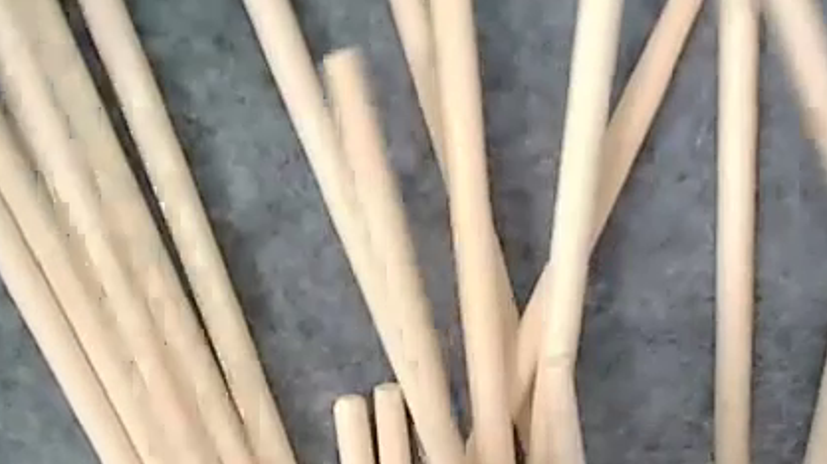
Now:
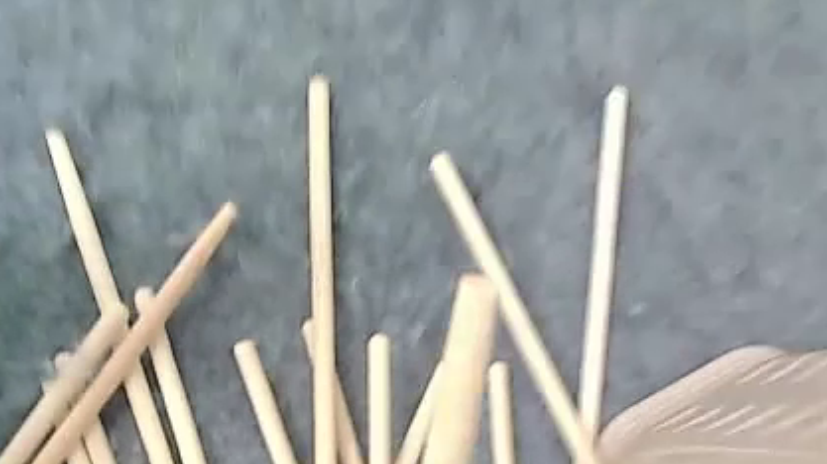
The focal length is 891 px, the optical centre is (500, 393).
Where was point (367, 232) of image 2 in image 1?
out of view
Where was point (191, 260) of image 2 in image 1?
out of view
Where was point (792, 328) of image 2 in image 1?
out of view
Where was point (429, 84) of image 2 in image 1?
out of view
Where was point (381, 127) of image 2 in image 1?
out of view
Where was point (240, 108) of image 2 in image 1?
out of view
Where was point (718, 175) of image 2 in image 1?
out of view
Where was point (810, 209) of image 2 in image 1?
out of view
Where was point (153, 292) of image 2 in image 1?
out of view
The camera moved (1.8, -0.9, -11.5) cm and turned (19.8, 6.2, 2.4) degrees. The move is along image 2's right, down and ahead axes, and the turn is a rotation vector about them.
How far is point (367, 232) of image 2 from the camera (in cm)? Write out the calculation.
Same point in image 1: out of view, so can't triangulate
Depth: about 25.1 cm
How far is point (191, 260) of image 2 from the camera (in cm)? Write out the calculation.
Same point in image 1: out of view, so can't triangulate
Depth: about 24.1 cm
